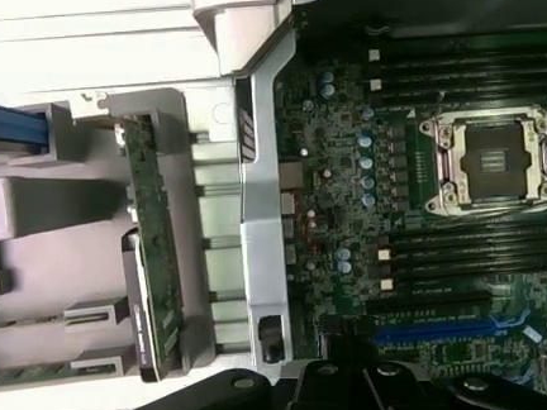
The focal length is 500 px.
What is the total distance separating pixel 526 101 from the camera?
13.42 inches

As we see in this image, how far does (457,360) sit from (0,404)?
0.34 meters

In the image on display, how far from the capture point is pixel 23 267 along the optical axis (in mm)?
376

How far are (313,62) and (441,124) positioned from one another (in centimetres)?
10.1

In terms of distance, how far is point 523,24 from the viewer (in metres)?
0.33

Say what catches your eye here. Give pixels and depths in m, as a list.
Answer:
- empty CPU socket (490,160): 0.343 m
- ram (24,327): 0.368 m

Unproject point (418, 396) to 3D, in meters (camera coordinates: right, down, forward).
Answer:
(0.028, 0.037, 0.097)

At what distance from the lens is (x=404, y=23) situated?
1.029 feet

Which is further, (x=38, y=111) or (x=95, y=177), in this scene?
(x=95, y=177)

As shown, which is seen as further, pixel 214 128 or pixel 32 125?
pixel 214 128

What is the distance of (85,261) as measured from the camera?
1.225 ft

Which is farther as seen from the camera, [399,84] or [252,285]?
[399,84]

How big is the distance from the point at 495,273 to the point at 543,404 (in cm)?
27.9

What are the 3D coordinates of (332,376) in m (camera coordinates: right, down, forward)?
(0.013, 0.036, 0.107)

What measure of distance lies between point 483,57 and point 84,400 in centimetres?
38.5

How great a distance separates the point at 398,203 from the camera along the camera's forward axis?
13.63 inches

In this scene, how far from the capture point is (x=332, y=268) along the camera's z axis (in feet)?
1.17

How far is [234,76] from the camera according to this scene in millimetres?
215
